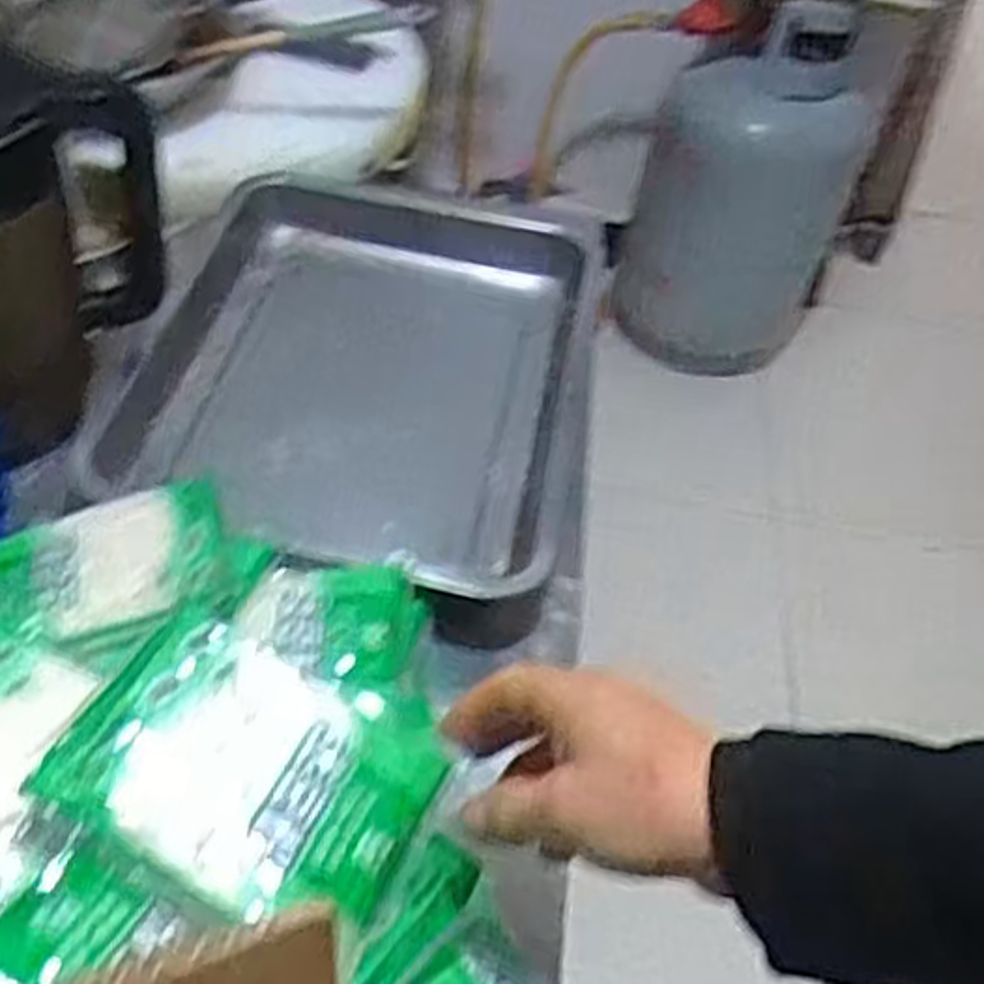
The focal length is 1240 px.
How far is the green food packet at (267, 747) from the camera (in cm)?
55.0
